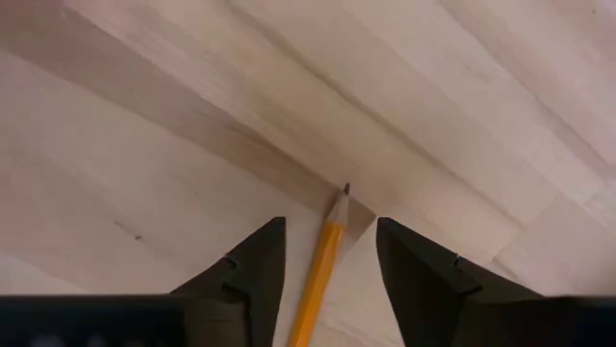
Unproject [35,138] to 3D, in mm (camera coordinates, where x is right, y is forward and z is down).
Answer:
(-87, 99, -12)

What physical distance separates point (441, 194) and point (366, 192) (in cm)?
2.7

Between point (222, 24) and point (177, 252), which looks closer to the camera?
point (222, 24)

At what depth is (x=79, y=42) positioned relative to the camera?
0.091 m

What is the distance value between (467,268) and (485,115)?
2.23 inches

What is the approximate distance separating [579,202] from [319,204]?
0.095 m

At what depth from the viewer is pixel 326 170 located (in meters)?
0.105

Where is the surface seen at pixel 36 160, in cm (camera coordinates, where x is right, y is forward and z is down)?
(-8.8, 10.2, -0.5)

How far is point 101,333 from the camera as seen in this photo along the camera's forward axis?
0.117 ft

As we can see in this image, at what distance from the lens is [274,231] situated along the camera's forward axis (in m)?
0.091

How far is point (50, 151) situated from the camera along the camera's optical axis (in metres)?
0.101

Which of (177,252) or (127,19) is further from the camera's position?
(177,252)

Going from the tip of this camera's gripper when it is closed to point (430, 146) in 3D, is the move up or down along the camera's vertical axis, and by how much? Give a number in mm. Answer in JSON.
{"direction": "up", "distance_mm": 29}

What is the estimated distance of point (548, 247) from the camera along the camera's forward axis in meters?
0.117

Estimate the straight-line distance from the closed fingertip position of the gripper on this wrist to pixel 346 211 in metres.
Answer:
0.007

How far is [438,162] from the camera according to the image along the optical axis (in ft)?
0.345

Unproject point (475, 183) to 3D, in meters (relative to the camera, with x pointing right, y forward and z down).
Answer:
(0.060, 0.108, 0.002)

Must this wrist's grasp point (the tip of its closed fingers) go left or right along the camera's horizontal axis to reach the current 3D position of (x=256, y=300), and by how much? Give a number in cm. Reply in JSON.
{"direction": "left", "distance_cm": 2.1}

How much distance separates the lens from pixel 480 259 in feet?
0.387

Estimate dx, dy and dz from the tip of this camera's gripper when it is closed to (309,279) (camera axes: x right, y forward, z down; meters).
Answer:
(-0.009, 0.008, 0.020)

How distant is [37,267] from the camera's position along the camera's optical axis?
0.373 ft

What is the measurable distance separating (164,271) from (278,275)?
53 millimetres

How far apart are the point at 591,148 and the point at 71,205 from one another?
0.589 feet

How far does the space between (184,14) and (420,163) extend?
0.086m
